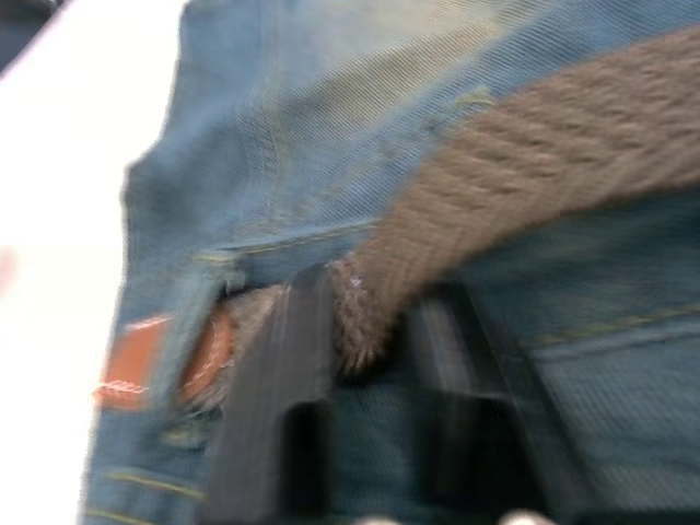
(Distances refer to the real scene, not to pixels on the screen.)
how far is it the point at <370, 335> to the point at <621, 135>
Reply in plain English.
I'd say 4.9 cm.
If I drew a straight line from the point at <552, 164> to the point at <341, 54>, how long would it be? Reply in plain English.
That's roughly 11.1 cm.
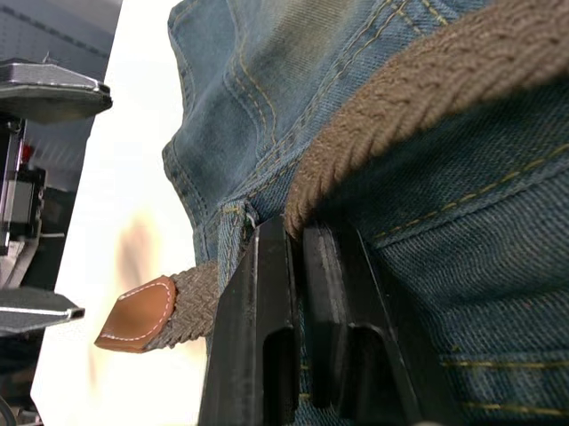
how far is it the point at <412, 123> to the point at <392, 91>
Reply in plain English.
I'd say 0.8 cm.
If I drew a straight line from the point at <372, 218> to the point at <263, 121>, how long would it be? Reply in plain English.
That's roughly 7.4 cm.
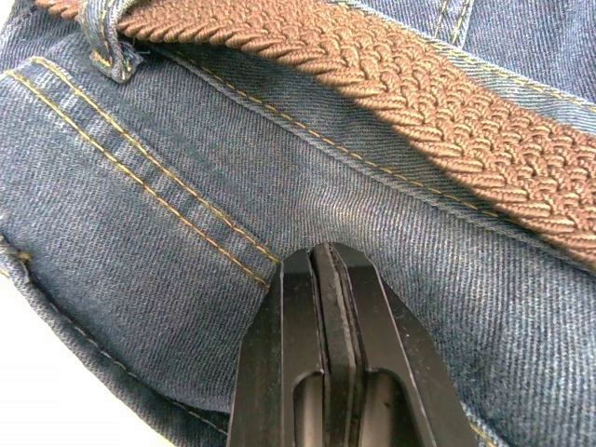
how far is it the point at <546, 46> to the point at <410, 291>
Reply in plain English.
I'd say 8.4 cm.
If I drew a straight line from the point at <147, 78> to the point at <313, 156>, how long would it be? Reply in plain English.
That's roughly 5.2 cm.
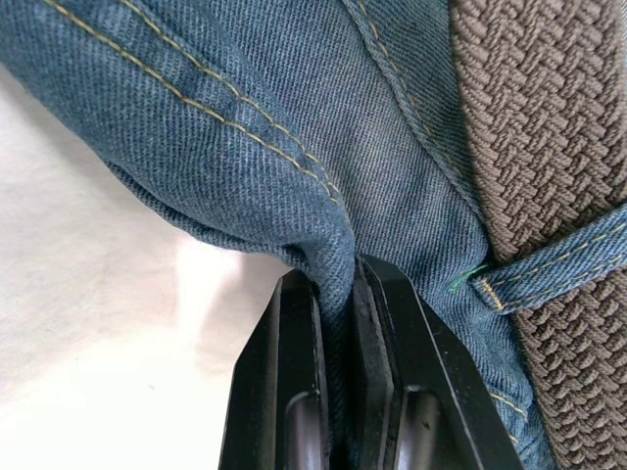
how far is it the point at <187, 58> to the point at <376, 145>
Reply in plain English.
I'd say 4.8 cm.
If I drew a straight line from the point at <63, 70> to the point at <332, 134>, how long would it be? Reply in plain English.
That's roughly 5.6 cm.
